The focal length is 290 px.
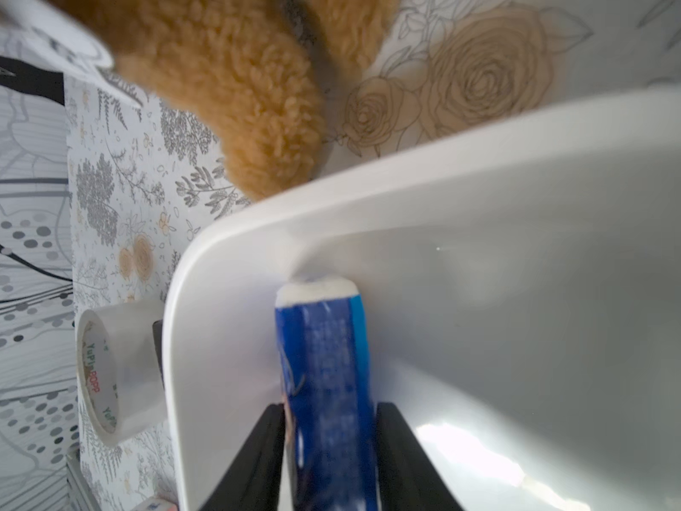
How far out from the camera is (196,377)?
10.4cm

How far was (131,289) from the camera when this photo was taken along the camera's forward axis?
0.272m

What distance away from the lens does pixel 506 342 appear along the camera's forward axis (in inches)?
3.84

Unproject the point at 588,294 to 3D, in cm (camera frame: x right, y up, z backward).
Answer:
(7.1, -1.0, -8.5)

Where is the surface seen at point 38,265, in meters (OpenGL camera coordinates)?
(-0.443, -0.014, -0.402)

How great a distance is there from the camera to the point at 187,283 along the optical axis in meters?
0.093

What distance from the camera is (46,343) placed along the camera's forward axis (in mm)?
428

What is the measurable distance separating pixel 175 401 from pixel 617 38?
172mm

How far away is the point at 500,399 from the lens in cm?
10.0

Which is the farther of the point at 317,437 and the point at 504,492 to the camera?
the point at 504,492

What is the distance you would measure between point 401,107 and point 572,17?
5.2 cm

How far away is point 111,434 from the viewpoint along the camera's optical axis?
208mm

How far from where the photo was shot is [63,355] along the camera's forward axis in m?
0.448

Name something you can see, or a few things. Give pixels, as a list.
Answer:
- dark blue pocket tissue packet [324,354]

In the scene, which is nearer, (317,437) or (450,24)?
(317,437)

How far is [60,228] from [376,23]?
0.536 metres

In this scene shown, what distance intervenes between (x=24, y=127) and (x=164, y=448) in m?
0.427

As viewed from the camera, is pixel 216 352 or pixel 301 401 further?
pixel 216 352
